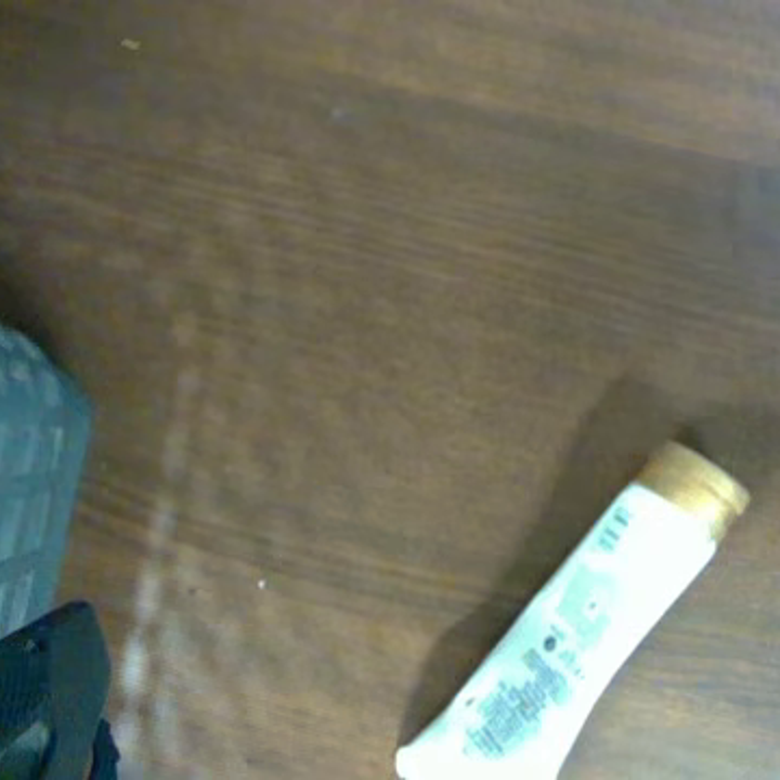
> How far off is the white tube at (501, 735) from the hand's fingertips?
About 251 mm straight-line.
